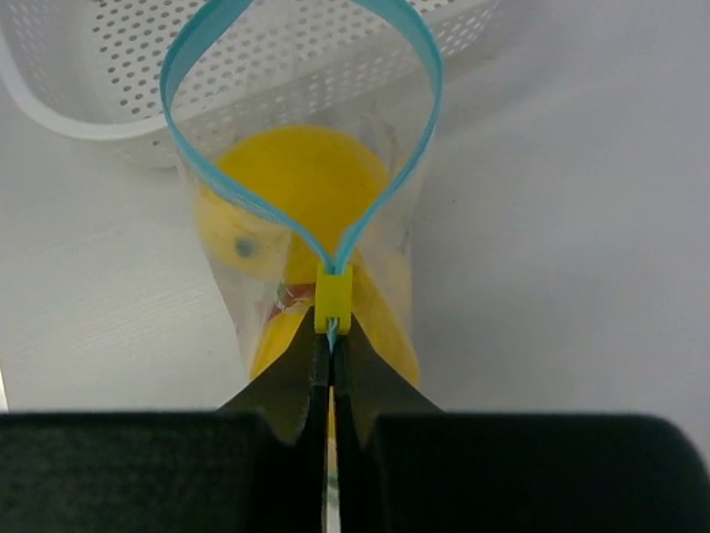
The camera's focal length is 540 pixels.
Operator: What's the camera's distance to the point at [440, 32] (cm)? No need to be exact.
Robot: About 34 centimeters.
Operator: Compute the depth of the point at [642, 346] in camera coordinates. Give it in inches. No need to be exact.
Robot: About 13 inches.
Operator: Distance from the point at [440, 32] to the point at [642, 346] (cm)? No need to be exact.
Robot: About 24 centimeters.
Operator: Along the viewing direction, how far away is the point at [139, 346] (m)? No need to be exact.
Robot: About 0.33 meters.
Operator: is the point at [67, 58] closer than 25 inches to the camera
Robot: Yes.
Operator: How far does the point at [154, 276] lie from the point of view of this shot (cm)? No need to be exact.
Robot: About 35 centimeters.
